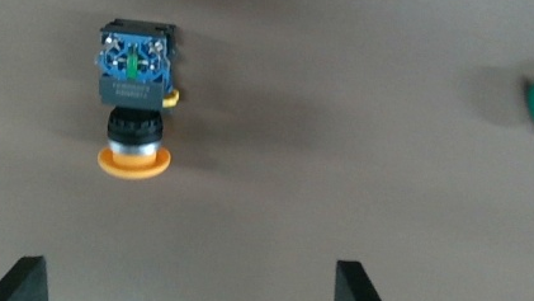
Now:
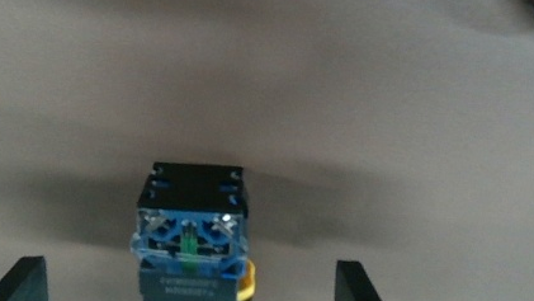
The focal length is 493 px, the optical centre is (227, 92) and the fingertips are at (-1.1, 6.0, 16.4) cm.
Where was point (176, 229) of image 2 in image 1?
[124, 49]
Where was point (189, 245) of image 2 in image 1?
[132, 61]
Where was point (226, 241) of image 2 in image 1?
[155, 59]
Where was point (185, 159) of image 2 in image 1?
[136, 17]
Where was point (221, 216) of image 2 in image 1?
[153, 41]
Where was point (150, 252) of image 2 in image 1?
[107, 64]
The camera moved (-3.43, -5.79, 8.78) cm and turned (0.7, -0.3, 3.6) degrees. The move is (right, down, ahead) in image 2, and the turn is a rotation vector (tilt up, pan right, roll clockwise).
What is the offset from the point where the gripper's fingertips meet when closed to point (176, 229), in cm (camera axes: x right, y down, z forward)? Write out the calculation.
Match in image 1: (124, 49)
Lens distortion: small
Corrected for the turn = (124, 49) rotated by (-0.7, 0.3, -3.6) degrees = (124, 62)
Disparity in y = 62 - 229 = -167 px
Pixels from centre = 62 - 92 = -30 px
Depth = (focal length * move down - pixels from centre * move ahead) / disparity = (493 * (-5.79) - (-30) * 8.78) / (-167) = (-2854.47 - (-263.4)) / (-167) = -2591.07 / (-167) = 15.5 cm
Right of the camera = (x - centre x) * depth / focal length = (176 - 227) * 15.5 / 493 = -1.6 cm
Down from the camera = (y - centre y) * depth / focal length = (229 - 92) * 15.5 / 493 = 4.3 cm
From the fingertips = (right, down, depth) - fingertips = (-1.6, 4.3, 15.5) - (-1.1, 6.0, 16.4) = (-0.5, -1.7, -0.9) cm
Between the fingers? maybe
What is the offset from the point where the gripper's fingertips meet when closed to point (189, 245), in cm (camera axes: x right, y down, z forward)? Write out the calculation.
Match in image 1: (132, 61)
Lens distortion: small
Corrected for the turn = (132, 61) rotated by (-0.7, 0.3, -3.6) degrees = (133, 73)
Disparity in y = 73 - 245 = -172 px
Pixels from centre = 73 - 92 = -19 px
Depth = (focal length * move down - pixels from centre * move ahead) / disparity = (493 * (-5.79) - (-19) * 8.78) / (-172) = (-2854.47 - (-166.82)) / (-172) = -2687.65 / (-172) = 15.6 cm
Right of the camera = (x - centre x) * depth / focal length = (189 - 227) * 15.6 / 493 = -1.2 cm
Down from the camera = (y - centre y) * depth / focal length = (245 - 92) * 15.6 / 493 = 4.8 cm
From the fingertips = (right, down, depth) - fingertips = (-1.2, 4.8, 15.6) - (-1.1, 6.0, 16.4) = (-0.1, -1.2, -0.8) cm
Between the fingers? maybe
